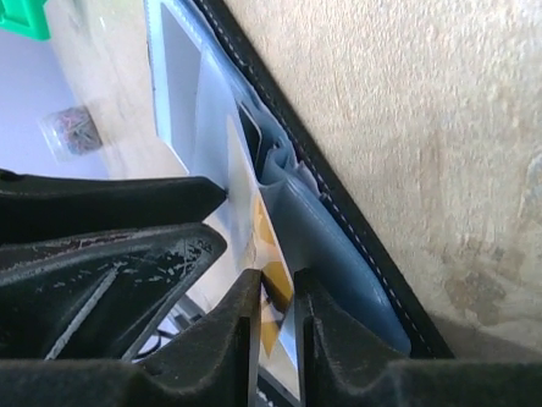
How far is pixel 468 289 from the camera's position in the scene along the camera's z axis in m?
0.090

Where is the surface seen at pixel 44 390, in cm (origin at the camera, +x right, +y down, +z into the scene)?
(-1.6, 1.3, 3.3)

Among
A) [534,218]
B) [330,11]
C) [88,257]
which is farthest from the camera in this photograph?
[88,257]

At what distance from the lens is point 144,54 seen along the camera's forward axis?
23.5cm

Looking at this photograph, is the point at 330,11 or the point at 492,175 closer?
the point at 492,175

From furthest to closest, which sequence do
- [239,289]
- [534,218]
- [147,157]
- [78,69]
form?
[78,69] > [147,157] > [239,289] > [534,218]

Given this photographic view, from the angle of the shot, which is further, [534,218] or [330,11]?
[330,11]

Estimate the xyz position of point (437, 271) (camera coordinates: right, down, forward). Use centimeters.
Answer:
(3.4, 1.4, 9.7)

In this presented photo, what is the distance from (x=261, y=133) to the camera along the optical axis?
0.135 metres

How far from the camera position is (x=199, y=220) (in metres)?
0.190

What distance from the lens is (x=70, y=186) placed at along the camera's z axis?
0.183 m

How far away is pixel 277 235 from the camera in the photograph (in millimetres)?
148

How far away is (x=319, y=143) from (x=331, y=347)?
0.176ft

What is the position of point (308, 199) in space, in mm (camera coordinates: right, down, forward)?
(10, -1, 124)

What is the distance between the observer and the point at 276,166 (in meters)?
0.133

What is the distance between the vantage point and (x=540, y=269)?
0.073 m

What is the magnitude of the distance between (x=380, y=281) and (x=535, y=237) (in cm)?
4.5

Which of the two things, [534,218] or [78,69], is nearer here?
[534,218]

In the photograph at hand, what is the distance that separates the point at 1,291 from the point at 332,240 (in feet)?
0.350

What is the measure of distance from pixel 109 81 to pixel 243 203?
24.5 centimetres

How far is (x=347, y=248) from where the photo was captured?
0.116 m

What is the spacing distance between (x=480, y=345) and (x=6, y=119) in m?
0.704

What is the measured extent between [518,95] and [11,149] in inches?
28.04
